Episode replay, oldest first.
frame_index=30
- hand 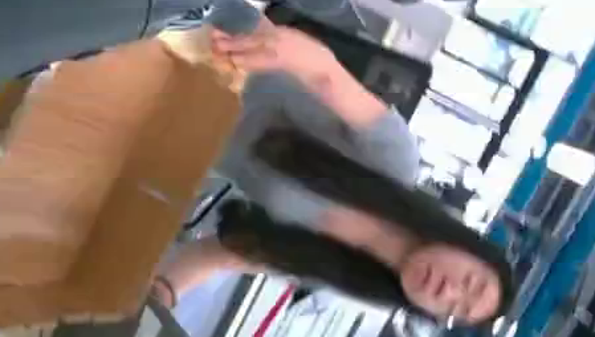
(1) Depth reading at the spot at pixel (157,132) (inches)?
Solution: 18.4
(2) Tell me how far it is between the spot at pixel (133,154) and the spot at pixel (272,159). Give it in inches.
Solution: 22.0
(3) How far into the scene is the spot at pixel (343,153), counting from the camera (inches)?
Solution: 39.9
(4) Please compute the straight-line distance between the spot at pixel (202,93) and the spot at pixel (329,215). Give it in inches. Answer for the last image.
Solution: 23.3
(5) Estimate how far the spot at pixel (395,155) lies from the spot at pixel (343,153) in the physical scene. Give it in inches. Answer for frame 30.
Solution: 3.7
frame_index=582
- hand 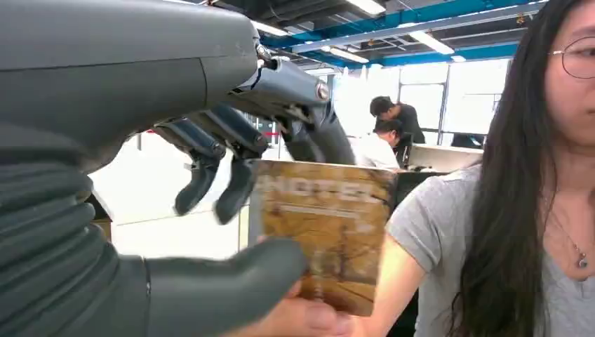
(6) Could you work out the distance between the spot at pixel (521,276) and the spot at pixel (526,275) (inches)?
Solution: 0.3
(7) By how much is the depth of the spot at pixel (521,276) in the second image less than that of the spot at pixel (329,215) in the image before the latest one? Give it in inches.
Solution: 23.2
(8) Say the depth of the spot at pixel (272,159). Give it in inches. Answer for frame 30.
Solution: 40.3
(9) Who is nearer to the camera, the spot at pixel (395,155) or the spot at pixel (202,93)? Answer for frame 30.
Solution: spot at pixel (202,93)
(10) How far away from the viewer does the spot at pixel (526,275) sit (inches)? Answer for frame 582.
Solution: 16.6
